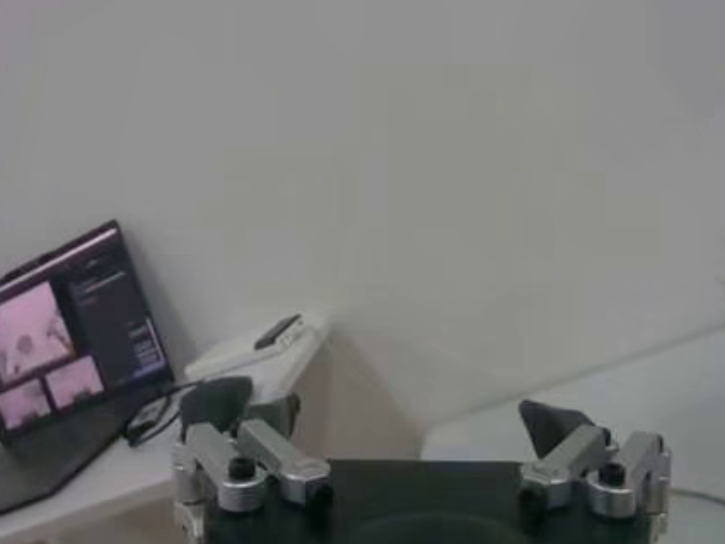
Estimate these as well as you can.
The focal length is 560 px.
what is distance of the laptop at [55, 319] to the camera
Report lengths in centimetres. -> 87.8 centimetres.
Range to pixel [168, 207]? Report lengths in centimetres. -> 81.5 centimetres.
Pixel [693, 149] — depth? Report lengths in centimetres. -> 63.7 centimetres.
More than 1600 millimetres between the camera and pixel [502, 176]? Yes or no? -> No.
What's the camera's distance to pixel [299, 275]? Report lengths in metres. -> 0.793 metres.
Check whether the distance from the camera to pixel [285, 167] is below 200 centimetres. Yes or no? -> Yes.
